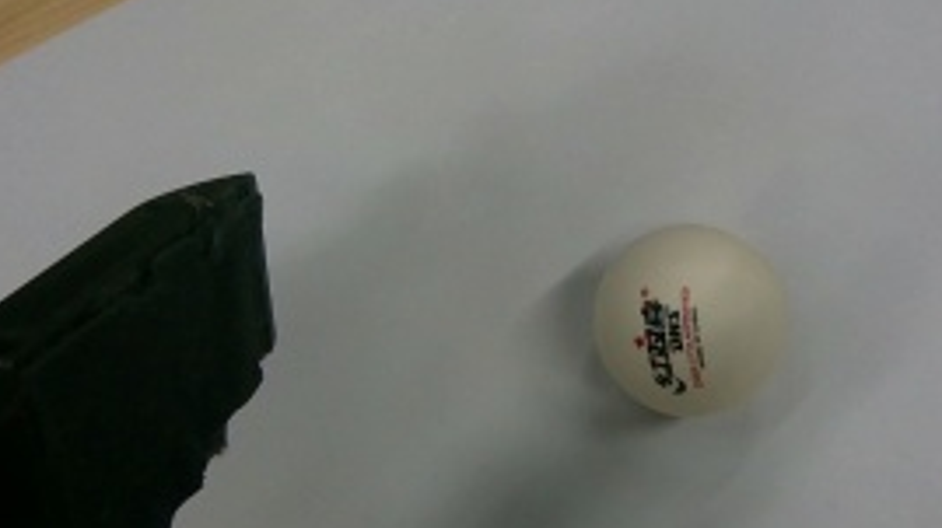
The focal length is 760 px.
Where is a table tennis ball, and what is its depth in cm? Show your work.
Pixel: (691, 298)
Opposite edges: (597, 319), (786, 319)
Apparent size = 786 − 597 = 189 px
True size ≈ 3.8 cm
Depth = focal length × true size ÷ apparent size = 760 × 3.8 ÷ 189 = 15.3 cm
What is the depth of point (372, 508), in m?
0.159
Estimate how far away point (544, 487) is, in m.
0.162
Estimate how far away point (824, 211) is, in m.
0.198
